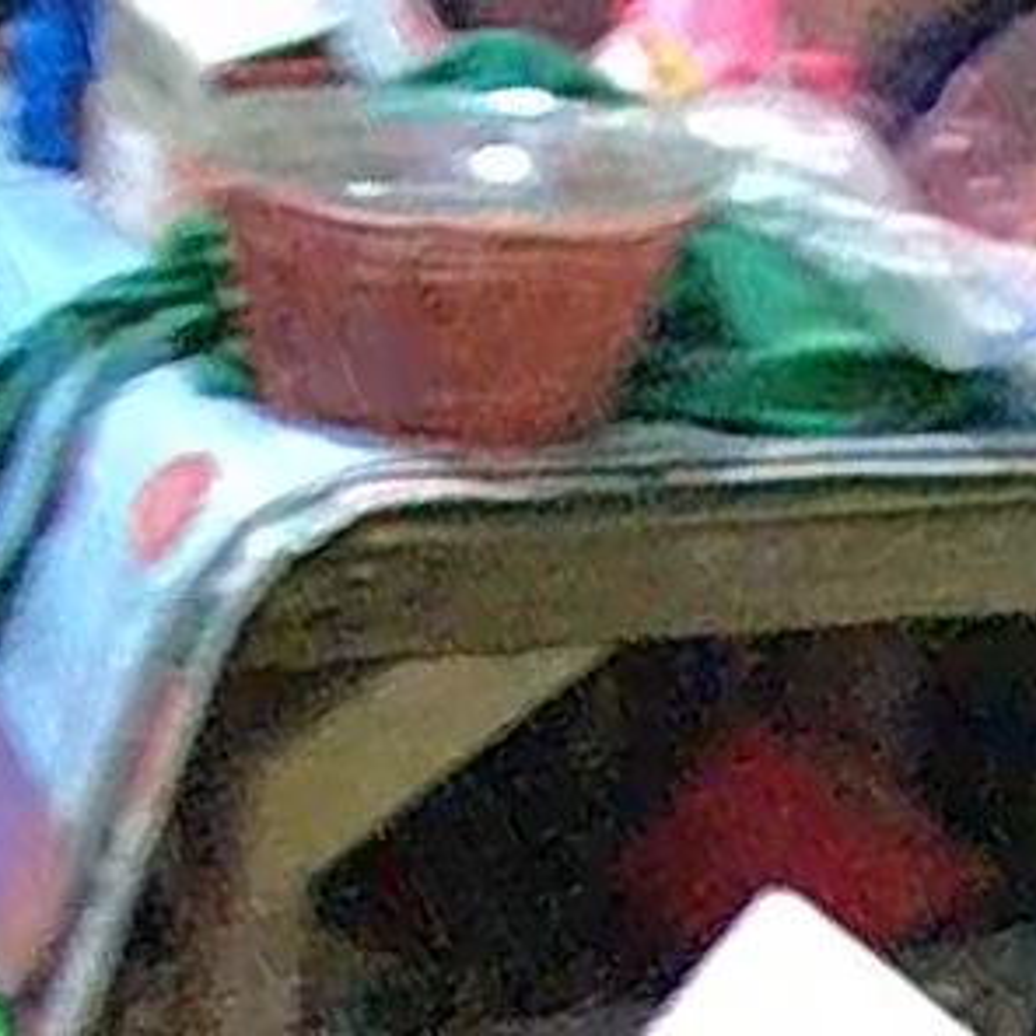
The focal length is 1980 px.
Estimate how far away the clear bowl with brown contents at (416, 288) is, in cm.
79.5
